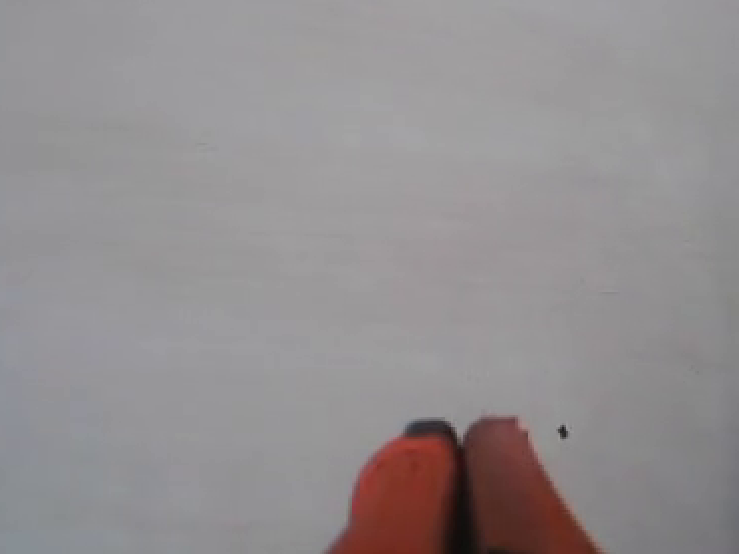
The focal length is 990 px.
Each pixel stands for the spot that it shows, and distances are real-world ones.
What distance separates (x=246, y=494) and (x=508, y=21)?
0.177m

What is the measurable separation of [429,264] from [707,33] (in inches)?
5.57

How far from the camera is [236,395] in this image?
0.291 m

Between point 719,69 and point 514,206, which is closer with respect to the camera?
point 514,206

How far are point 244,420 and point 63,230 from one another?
0.074m

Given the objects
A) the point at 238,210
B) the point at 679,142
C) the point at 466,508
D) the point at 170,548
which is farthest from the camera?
the point at 679,142

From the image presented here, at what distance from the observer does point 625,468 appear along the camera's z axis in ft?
1.018

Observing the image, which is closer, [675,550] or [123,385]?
[123,385]

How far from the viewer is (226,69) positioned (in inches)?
12.27

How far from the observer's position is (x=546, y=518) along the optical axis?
92 mm

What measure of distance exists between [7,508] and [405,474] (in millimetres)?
203

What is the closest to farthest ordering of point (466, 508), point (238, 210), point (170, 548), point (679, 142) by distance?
point (466, 508), point (170, 548), point (238, 210), point (679, 142)

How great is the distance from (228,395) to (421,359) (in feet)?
0.192

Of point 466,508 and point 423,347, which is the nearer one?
point 466,508

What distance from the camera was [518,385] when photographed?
30.9 cm

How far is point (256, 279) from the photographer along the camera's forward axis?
30.0 centimetres

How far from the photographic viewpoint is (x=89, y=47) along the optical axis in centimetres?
30.4

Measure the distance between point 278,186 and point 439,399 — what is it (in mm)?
82

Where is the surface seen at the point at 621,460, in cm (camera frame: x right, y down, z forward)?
(7.9, 5.8, 31.1)

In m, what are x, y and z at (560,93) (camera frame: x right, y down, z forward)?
(0.066, -0.063, 0.334)

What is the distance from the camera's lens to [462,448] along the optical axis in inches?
4.26

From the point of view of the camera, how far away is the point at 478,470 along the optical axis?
0.332 feet

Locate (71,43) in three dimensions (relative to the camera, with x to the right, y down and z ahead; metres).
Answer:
(-0.088, -0.070, 0.303)
